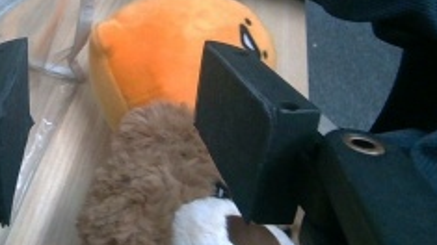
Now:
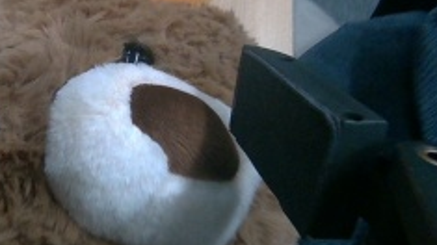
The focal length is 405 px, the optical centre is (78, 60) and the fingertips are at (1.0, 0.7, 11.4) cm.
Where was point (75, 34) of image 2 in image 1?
[182, 174]
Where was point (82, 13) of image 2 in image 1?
[182, 157]
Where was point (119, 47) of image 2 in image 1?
[212, 186]
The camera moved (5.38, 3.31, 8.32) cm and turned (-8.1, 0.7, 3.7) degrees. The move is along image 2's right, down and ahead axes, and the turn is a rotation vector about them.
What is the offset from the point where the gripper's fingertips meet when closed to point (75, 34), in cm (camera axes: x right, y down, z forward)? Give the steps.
Match in image 1: (182, 174)
Lens distortion: small
With the camera's turn undone = (182, 174) rotated by (8.1, -0.7, -3.7) degrees = (179, 107)
Disparity in x = 179 − 75 = 104 px
Pixels from centre = 179 − 78 = 101 px
Depth = (focal length × move right − pixels from centre × move ahead) ÷ disparity = (405 × 5.38 − 101 × 8.32) ÷ 104 = (2178.9 − 840.32) ÷ 104 = 1338.58 ÷ 104 = 12.9 cm
Right of the camera = (x − centre x) × depth ÷ focal length = (75 − 78) × 12.9 ÷ 405 = -0.1 cm
Down from the camera = (y − centre y) × depth ÷ focal length = (34 − 60) × 12.9 ÷ 405 = -0.8 cm
Offset = (right, down, depth) − fingertips = (-0.1, -0.8, 12.9) − (1.0, 0.7, 11.4) = (-1.1, -1.5, 1.5) cm
Is that point where the fingertips would close? no
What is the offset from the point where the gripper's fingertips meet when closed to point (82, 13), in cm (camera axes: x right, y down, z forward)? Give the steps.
Match in image 1: (182, 157)
Lens distortion: small
With the camera's turn undone = (182, 157) rotated by (8.1, -0.7, -3.7) degrees = (179, 91)
Disparity in x = 179 − 82 = 97 px
Pixels from centre = 179 − 78 = 101 px
Depth = (focal length × move right − pixels from centre × move ahead) ÷ disparity = (405 × 5.38 − 101 × 8.32) ÷ 97 = (2178.9 − 840.32) ÷ 97 = 1338.58 ÷ 97 = 13.8 cm
Right of the camera = (x − centre x) × depth ÷ focal length = (82 − 78) × 13.8 ÷ 405 = 0.1 cm
Down from the camera = (y − centre y) × depth ÷ focal length = (13 − 60) × 13.8 ÷ 405 = -1.6 cm
Offset = (right, down, depth) − fingertips = (0.1, -1.6, 13.8) − (1.0, 0.7, 11.4) = (-0.9, -2.3, 2.4) cm
Is that point where the fingertips would close? no
